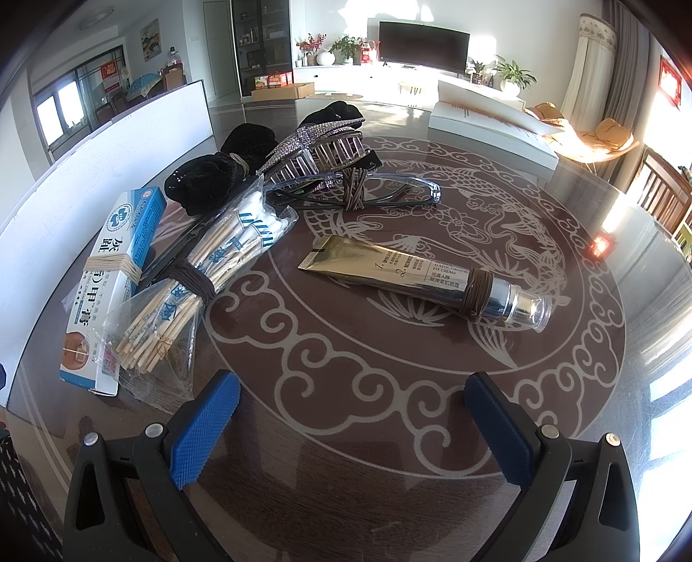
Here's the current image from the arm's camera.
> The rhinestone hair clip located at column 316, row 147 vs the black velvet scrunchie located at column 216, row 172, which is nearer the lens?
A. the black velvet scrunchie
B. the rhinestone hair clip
A
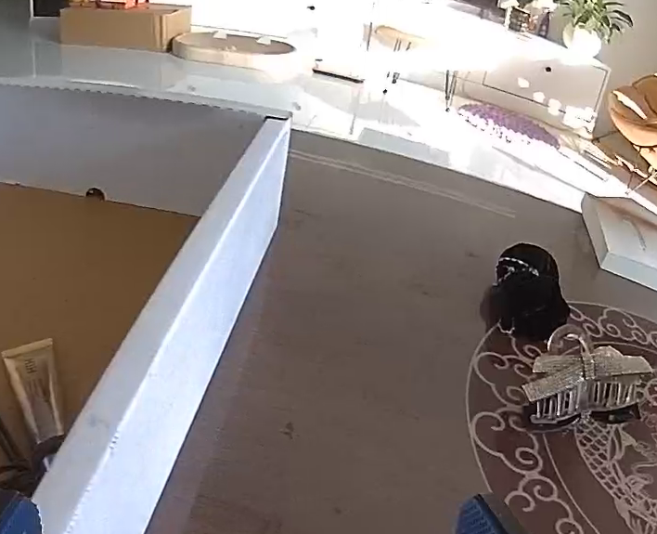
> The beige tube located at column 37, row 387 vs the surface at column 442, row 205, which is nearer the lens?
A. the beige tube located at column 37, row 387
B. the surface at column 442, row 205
A
